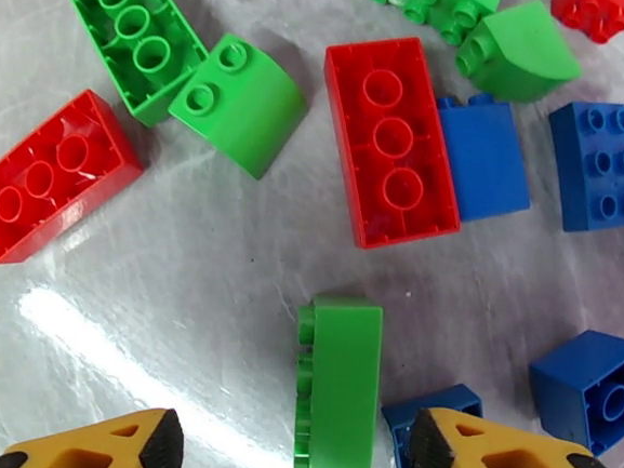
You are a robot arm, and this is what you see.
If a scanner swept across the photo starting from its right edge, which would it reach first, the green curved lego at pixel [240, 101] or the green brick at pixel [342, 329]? The green brick.
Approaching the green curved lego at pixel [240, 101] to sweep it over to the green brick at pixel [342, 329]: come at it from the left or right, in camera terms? Left.
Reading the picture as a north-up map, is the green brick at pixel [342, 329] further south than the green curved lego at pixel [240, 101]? Yes.
